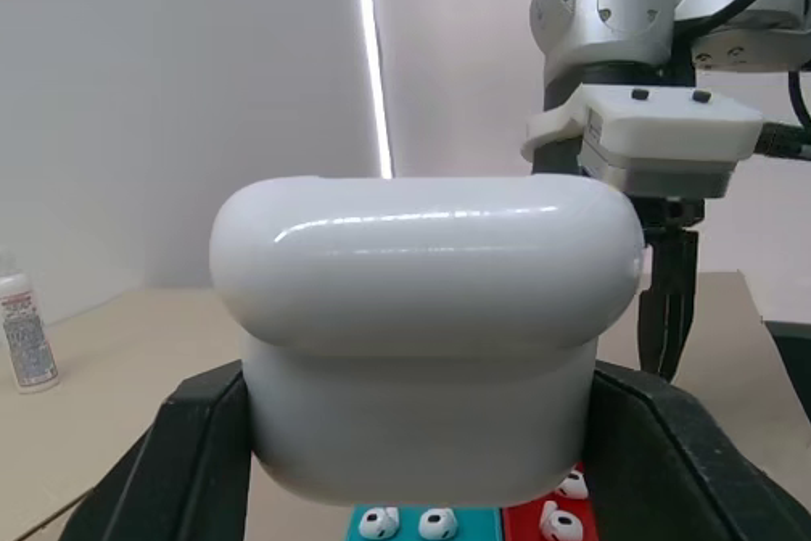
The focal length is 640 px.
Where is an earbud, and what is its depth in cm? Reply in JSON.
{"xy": [560, 527], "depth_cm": 26.4}
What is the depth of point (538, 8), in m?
0.277
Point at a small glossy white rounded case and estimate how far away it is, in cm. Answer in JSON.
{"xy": [424, 317], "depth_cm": 7.5}
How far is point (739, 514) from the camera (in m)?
0.061
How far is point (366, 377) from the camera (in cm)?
8.5
